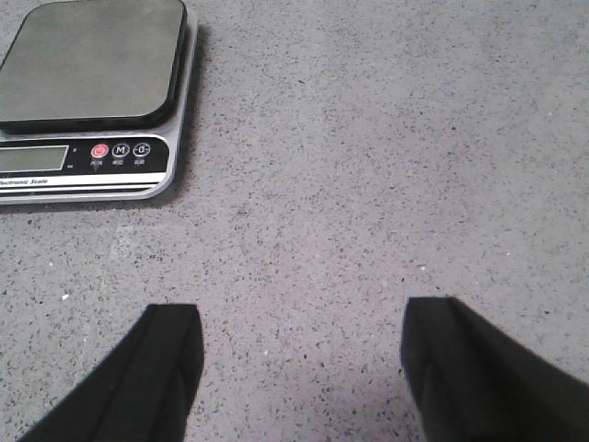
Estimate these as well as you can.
What's the distance from my viewpoint to the spot at pixel (422,119)?
Options: 34.8cm | 16.3cm
Answer: 34.8cm
The spot at pixel (284,318) from the spot at pixel (552,251), distance?
Options: 17.0cm | 27.5cm
Answer: 17.0cm
the depth at the spot at pixel (298,311)?
Options: 70.5cm | 26.8cm | 114.4cm | 43.5cm
Answer: 26.8cm
how far is it the spot at pixel (380,354) to the spot at pixel (337,79)
Options: 22.5cm | 10.4cm
Answer: 22.5cm
Would you say the spot at pixel (337,79) or the spot at pixel (380,354) is farther from the camera?
Options: the spot at pixel (337,79) | the spot at pixel (380,354)
Answer: the spot at pixel (337,79)
